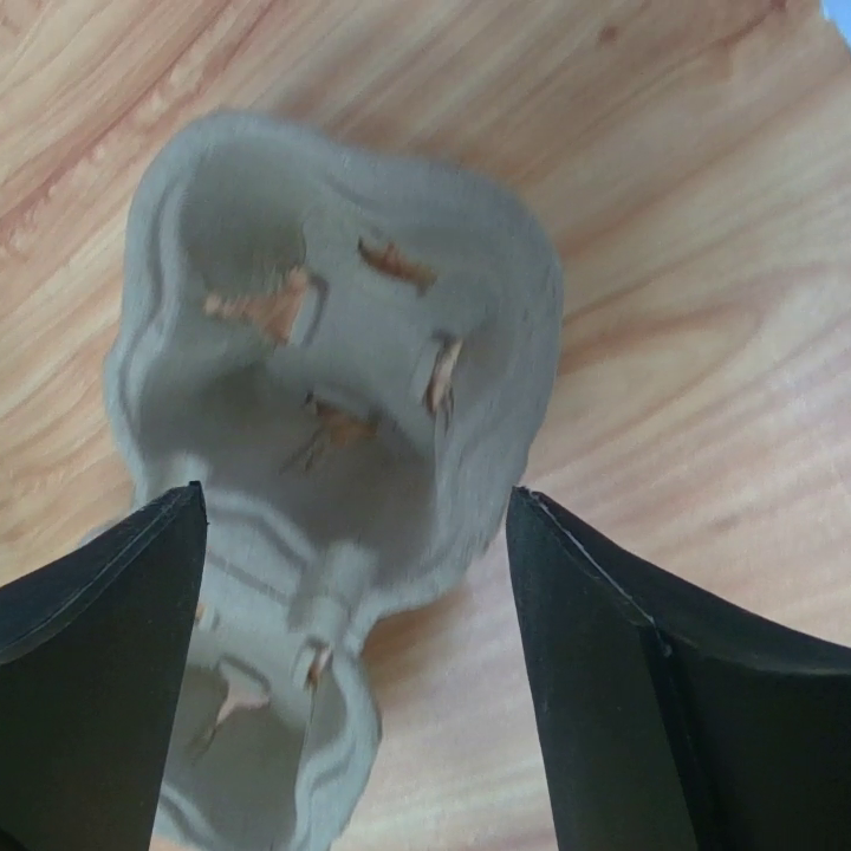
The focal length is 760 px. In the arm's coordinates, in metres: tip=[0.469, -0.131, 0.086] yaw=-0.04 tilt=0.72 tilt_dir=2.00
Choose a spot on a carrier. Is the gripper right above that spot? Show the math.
Carrier: pixel (336, 229)
Spot straight below the gripper: (432, 438)
Offset right in the picture: about -0.026 m
Offset up in the picture: about 0.053 m
Picture right, in the arm's axes = (cos(yaw), sin(yaw)) = (cos(-0.04), sin(-0.04)) = (0.999, -0.040)
Picture up, in the arm's axes = (-sin(yaw), cos(yaw)) = (0.040, 0.999)
Move = offset right * picture right + offset up * picture up = -0.026 * (0.999, -0.040) + 0.053 * (0.040, 0.999) = (-0.024, 0.054) m
New position = tip + move = (0.469, -0.131) + (-0.024, 0.054) = (0.445, -0.077) m
Length of the move = sqrt((-0.024)^2 + 0.054^2) = 0.059 m
Lined up (within 0.02 m)? 0.059 >= 0.02, so no
